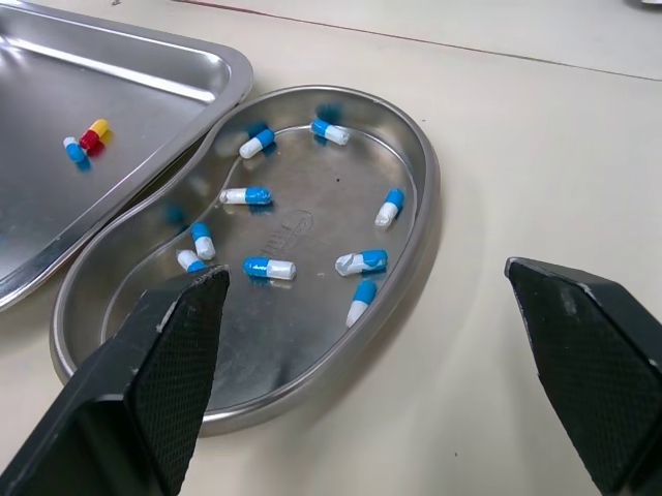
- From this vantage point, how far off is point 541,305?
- 86 millimeters
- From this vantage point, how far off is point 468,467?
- 112 millimeters
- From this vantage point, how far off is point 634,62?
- 232 millimeters
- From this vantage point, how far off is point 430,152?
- 171 millimeters
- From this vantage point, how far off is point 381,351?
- 136 millimeters
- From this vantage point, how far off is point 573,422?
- 76 millimeters
